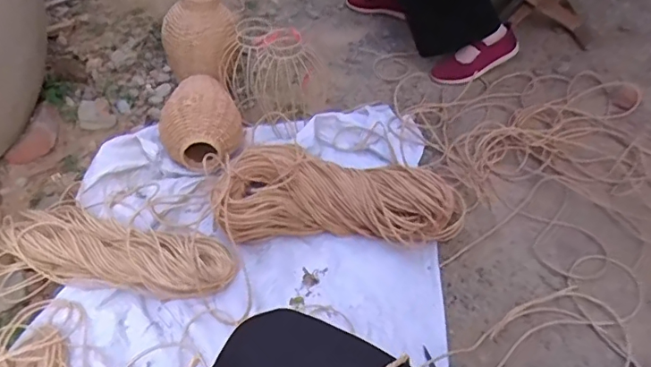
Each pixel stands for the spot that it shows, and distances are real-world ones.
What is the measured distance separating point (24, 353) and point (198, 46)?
29.88 inches

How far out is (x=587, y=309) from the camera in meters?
0.926

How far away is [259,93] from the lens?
4.208ft

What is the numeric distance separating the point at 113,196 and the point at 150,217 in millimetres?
95

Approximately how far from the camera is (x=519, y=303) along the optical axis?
94.1 centimetres

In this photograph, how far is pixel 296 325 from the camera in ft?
1.502

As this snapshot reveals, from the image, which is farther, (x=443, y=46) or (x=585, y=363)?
(x=443, y=46)

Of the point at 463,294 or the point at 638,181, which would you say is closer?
the point at 463,294

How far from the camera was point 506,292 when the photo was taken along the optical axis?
3.204 feet

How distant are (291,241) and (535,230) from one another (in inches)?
20.18

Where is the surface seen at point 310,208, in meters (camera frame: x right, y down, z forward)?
(-0.030, 0.051, 1.053)

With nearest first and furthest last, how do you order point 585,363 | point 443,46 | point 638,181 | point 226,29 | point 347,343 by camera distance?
point 347,343 → point 585,363 → point 638,181 → point 226,29 → point 443,46

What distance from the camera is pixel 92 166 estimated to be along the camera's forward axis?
3.921 ft

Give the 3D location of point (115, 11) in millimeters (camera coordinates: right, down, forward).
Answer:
(-712, -584, 1737)

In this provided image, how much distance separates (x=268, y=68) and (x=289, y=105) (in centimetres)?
11.7

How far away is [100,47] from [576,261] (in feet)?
4.603

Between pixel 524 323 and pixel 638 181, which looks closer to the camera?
pixel 524 323

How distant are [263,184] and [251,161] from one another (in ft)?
0.184

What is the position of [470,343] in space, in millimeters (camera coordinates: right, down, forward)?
(258, 284, 910)

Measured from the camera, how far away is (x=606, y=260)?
0.996 metres

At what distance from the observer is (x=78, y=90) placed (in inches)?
56.22

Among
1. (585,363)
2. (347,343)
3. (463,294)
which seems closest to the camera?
(347,343)

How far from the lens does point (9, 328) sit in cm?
90.3
